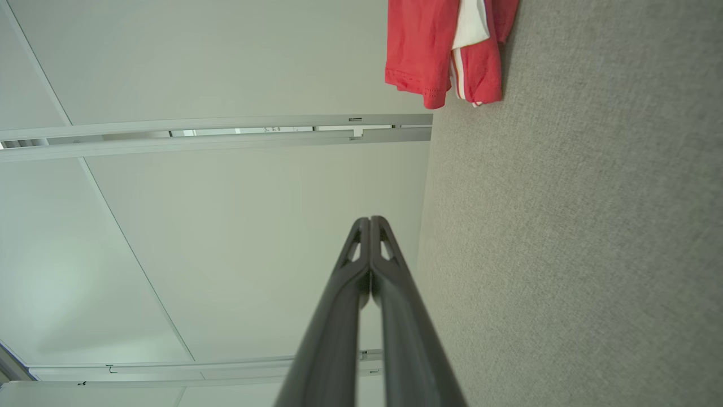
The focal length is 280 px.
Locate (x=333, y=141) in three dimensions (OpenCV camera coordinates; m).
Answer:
(-0.076, -0.165, 0.759)

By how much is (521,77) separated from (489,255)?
0.156 metres

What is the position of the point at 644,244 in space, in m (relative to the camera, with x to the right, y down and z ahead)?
(0.138, 0.021, 0.131)

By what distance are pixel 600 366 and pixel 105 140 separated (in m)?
0.997

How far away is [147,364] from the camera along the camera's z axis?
108.6 cm

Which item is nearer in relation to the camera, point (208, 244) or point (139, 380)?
point (208, 244)

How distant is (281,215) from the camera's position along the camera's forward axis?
33.32 inches

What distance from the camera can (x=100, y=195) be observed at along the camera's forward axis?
2.458ft

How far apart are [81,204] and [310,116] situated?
2.286 ft

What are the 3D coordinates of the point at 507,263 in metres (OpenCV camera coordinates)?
(0.125, 0.053, 0.238)

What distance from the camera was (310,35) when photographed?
25.26 inches

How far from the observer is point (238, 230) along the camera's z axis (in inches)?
33.47

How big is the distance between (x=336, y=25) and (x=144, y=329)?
120.2cm

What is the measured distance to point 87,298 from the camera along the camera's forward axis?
909mm

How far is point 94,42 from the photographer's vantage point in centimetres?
61.2

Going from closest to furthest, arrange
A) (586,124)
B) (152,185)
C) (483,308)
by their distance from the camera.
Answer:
(586,124) → (483,308) → (152,185)

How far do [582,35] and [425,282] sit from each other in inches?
17.17

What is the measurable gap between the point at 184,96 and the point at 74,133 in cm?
31.0

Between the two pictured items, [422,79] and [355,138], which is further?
[355,138]

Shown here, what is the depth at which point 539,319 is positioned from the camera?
0.205m

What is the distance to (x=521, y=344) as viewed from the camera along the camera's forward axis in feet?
0.744

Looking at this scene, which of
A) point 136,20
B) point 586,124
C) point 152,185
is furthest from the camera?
point 152,185

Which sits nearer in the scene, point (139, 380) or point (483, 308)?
point (483, 308)
